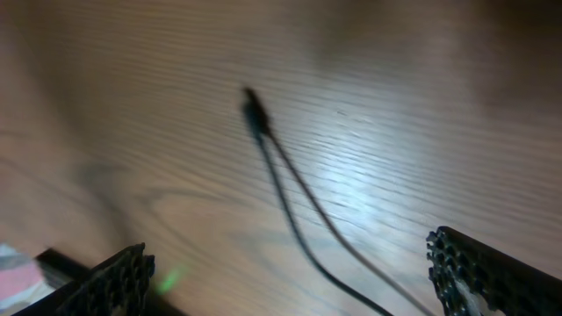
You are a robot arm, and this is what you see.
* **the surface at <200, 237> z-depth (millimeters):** 261
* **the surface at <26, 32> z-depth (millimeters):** 245
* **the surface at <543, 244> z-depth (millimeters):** 142
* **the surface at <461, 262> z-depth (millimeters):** 74
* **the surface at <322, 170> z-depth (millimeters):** 178
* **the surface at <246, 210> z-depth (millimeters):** 221
